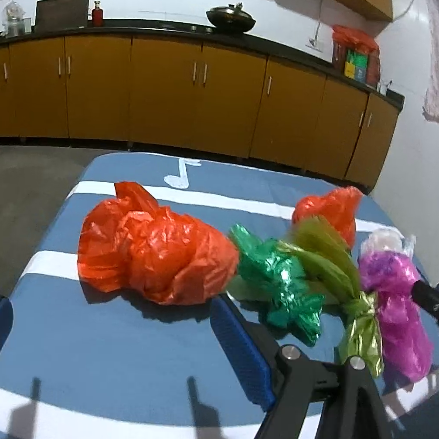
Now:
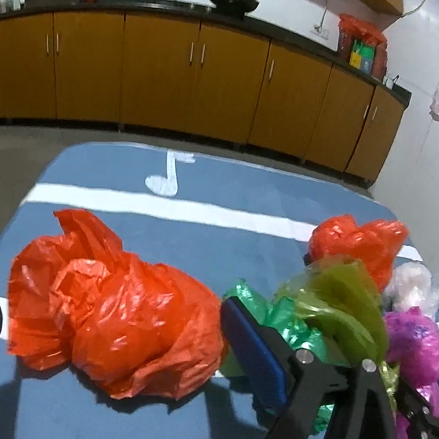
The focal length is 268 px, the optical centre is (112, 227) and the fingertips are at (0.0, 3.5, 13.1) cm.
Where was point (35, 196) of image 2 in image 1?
[80, 189]
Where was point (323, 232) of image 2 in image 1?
[300, 206]
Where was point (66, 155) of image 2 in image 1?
[98, 161]
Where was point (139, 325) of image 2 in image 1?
[175, 241]
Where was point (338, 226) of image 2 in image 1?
[311, 201]
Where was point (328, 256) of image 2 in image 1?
[303, 220]
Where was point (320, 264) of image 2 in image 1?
[297, 226]
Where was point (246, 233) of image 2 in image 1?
[243, 213]
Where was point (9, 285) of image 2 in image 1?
[81, 236]
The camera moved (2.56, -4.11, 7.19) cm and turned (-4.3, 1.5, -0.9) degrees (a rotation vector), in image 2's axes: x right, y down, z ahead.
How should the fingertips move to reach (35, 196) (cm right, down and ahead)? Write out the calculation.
Match in image 1: (80, 189)
Lens distortion: small
Without the rotation = (80, 189) rotated by (4.3, -1.5, 0.9) degrees = (73, 167)
Disparity in x = 73 - 35 = 38 px
Pixels from centre = 73 - 112 = -39 px
Depth = (focal length * move right - pixels from centre * move ahead) / disparity = (268 * 2.56 - (-39) * 7.19) / 38 = (686.08 - (-280.41)) / 38 = 966.49 / 38 = 25.4 cm
Right of the camera ≈ -7.6 cm
Down from the camera ≈ -3.0 cm
Offset = (right, down, depth) - fingertips = (-7.6, -3.0, 25.4) - (0.0, 3.5, 13.1) = (-7.6, -6.5, 12.3) cm
Would the fingertips close on that exact spot? no
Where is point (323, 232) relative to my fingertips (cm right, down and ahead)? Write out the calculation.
Match in image 1: (300, 206)
Lens distortion: too large to triangulate
Depth by eye ≈ 17.0 cm
Right of the camera ≈ 17.3 cm
Down from the camera ≈ 0.4 cm
Offset = (right, down, depth) - fingertips = (17.3, 0.4, 17.0) - (0.0, 3.5, 13.1) = (17.3, -3.1, 3.9) cm
Would the fingertips close on that exact spot? no
